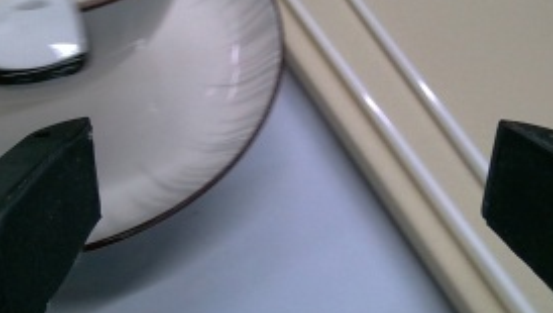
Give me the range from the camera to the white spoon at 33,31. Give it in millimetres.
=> Approximately 77 mm.
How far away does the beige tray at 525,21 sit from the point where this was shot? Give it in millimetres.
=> It's roughly 275 mm from the lens.
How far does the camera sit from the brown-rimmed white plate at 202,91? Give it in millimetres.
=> Its depth is about 174 mm.
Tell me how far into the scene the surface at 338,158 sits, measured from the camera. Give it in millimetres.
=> It's roughly 189 mm from the lens.
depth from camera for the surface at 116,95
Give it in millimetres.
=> 165 mm from the camera.
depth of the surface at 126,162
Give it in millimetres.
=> 152 mm from the camera.
